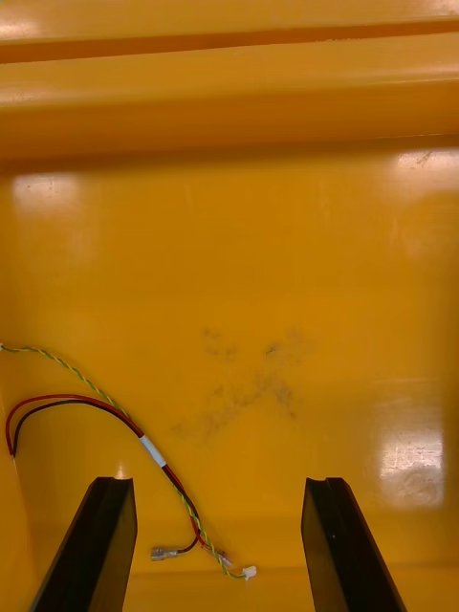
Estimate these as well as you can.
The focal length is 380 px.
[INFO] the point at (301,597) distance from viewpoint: 23.3 cm.
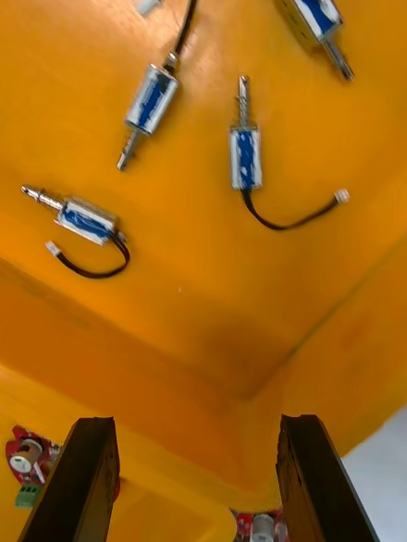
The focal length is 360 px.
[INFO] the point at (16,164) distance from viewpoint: 19.4 cm.
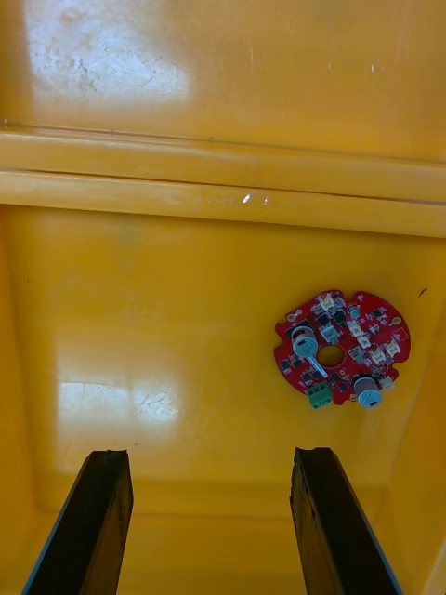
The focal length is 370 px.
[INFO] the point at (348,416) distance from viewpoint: 28.6 cm.
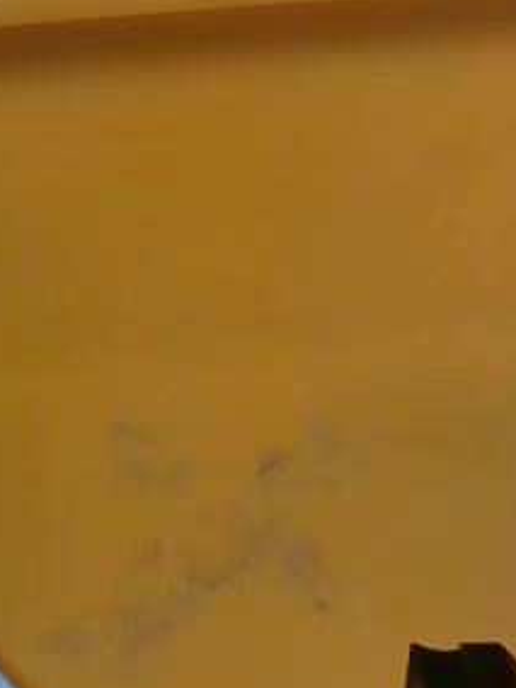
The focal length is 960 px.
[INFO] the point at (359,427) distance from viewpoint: 24.2 cm.
